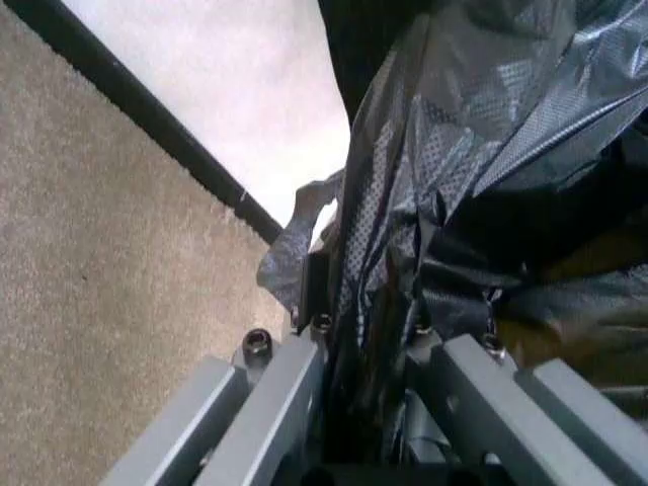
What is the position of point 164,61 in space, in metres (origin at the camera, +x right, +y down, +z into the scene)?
(-0.192, -0.169, 0.398)

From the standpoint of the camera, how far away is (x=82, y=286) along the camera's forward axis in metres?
0.38

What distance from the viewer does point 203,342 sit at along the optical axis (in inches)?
20.45

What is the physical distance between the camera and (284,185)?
562mm

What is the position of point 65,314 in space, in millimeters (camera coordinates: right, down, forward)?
(-284, 56, 361)

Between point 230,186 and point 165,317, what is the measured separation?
19.2 centimetres

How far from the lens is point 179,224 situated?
0.51 m

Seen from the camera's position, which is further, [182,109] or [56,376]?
[182,109]

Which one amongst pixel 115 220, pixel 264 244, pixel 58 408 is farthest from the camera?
pixel 264 244

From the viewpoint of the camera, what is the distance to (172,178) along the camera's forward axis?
50.5 cm

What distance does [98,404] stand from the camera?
0.38 metres

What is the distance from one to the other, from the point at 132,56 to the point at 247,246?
1.026 ft

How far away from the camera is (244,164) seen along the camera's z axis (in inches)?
20.79

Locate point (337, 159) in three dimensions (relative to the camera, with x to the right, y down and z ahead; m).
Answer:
(0.025, -0.100, 0.505)

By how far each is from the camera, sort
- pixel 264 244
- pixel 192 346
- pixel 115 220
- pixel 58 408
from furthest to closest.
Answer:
pixel 264 244
pixel 192 346
pixel 115 220
pixel 58 408

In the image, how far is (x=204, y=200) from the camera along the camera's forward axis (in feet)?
1.82

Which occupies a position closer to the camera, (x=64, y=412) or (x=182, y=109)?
(x=64, y=412)

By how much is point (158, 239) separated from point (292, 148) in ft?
0.72

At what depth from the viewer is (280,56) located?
38.2cm

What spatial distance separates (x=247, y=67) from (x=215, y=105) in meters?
0.08

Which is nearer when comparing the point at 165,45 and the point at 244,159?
the point at 165,45

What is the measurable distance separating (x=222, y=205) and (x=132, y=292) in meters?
0.20

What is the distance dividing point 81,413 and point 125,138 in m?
0.26
